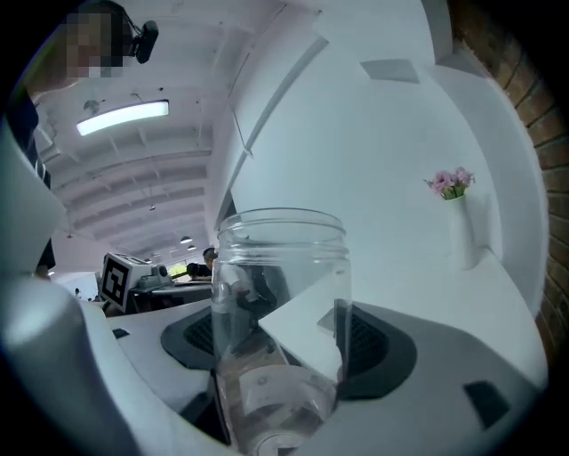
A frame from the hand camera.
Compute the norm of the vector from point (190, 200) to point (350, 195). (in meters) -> Around 5.358 meters, point to point.
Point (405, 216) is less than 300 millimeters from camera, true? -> No
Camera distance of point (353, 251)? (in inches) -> Depth: 28.6 inches.
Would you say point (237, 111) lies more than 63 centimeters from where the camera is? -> Yes
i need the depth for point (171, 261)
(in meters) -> 5.683 meters or so.
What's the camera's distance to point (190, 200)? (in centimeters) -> I'd estimate 431.1 centimeters.
